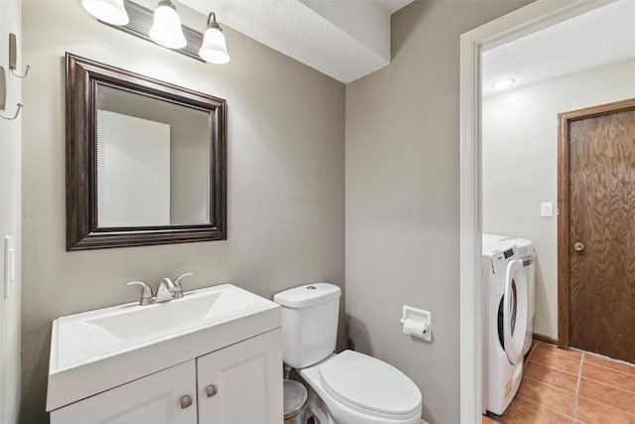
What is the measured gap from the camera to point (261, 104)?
156 cm

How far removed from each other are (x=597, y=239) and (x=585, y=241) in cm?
7

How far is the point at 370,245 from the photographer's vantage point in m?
1.86

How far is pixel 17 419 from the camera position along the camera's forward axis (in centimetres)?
87

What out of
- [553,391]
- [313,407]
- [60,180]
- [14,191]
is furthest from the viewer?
[553,391]

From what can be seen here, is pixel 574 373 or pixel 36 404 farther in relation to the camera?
pixel 574 373

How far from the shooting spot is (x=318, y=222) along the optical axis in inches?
72.8

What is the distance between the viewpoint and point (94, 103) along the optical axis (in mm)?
1064

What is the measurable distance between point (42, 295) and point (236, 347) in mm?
701

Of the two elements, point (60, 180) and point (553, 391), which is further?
point (553, 391)

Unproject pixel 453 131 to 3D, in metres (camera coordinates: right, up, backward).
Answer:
(0.71, 0.42, -1.46)

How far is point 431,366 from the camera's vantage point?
5.12 feet

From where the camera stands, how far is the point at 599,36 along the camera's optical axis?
183cm

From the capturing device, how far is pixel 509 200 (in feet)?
8.95

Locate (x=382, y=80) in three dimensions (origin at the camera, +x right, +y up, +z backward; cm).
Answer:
(42, 84, -178)

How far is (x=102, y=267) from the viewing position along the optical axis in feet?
3.57

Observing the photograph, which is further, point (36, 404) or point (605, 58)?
point (605, 58)

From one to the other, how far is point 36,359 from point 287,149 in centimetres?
138

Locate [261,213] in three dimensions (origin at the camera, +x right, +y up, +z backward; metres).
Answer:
(-0.31, -0.01, -1.56)

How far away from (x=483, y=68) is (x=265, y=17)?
1.87 metres

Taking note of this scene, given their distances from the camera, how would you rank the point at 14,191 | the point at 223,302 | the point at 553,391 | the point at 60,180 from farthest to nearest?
the point at 553,391, the point at 223,302, the point at 60,180, the point at 14,191

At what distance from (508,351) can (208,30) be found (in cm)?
237

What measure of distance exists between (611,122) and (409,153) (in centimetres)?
194
